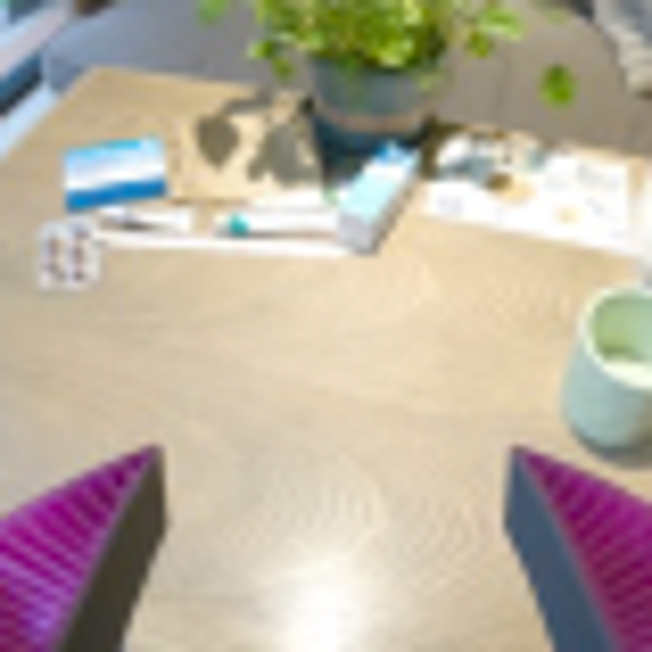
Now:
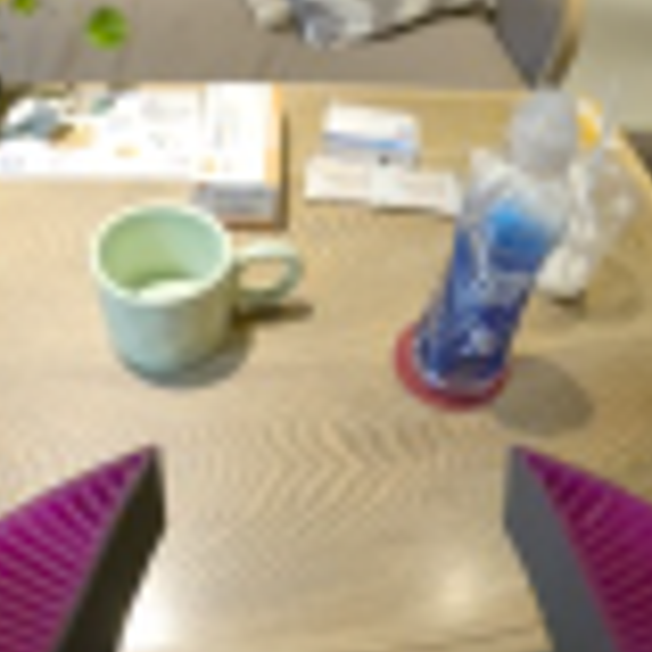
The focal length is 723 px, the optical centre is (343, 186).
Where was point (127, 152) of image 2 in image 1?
[568, 216]
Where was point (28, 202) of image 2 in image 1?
[473, 250]
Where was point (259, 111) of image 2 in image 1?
out of view
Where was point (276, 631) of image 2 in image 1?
out of view
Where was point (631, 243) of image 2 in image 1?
out of view
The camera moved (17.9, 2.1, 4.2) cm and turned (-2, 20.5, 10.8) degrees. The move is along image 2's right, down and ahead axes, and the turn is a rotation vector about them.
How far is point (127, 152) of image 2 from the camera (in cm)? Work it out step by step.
Match in image 1: (568, 216)
Lens distortion: too large to triangulate
Depth ≈ 70.4 cm
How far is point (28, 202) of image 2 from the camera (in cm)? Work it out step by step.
Match in image 1: (473, 250)
Lens distortion: too large to triangulate
Depth ≈ 63.0 cm
